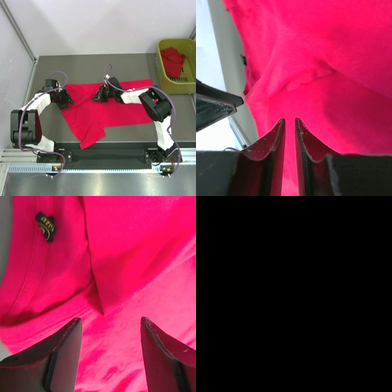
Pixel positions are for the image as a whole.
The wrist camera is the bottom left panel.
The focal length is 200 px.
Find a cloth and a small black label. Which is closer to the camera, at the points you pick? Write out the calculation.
Cloth: pixel (157, 235), depth ≈ 16.9 cm
Small black label: pixel (45, 225), depth ≈ 12.1 cm
Comparison: 12.1 < 16.9
Closer: small black label
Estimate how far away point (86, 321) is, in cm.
19.1
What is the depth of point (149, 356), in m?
0.112
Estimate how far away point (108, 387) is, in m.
0.282
